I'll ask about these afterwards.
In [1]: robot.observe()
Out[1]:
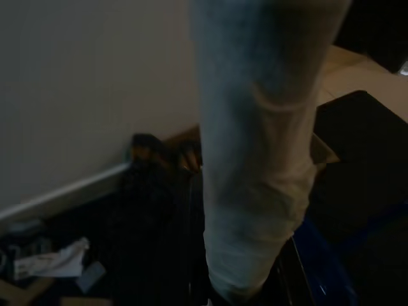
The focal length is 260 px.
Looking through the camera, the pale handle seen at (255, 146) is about 1.9 in away.
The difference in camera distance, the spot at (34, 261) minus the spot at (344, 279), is 4.3 in.
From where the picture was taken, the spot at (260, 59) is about 1.6 in away.
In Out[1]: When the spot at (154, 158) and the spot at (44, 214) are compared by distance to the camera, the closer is the spot at (154, 158).
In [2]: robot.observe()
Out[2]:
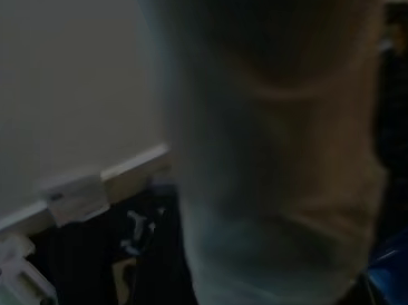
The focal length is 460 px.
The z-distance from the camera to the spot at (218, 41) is 1.9 in.
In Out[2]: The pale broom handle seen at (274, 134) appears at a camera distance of 1.6 in.
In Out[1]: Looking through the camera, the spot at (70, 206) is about 28.2 in away.
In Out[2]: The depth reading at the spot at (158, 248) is 3.0 in.
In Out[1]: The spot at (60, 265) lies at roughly 24.7 in from the camera.
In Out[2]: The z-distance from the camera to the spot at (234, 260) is 2.3 in.
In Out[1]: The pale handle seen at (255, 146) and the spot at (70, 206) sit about 30.6 in from each other.
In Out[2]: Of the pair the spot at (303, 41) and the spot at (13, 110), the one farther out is the spot at (13, 110).
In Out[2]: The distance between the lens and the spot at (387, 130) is 23.9 in.
